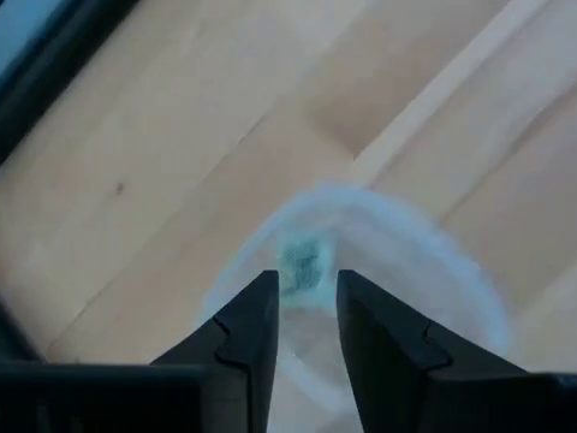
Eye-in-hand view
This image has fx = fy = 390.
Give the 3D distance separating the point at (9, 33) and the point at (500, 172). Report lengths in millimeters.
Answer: Roughly 287 mm.
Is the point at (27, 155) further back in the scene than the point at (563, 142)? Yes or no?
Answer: Yes.
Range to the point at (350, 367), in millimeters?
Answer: Roughly 89 mm.
